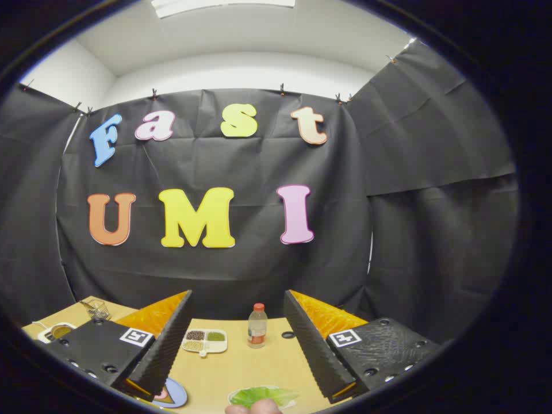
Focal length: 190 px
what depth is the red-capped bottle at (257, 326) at 17 inches, roughly.
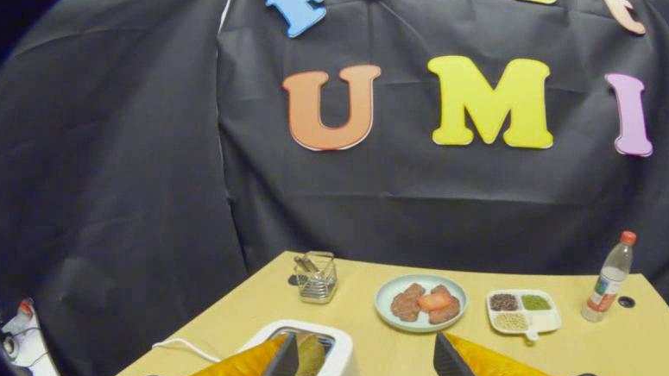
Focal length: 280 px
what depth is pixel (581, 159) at 22 inches, roughly.
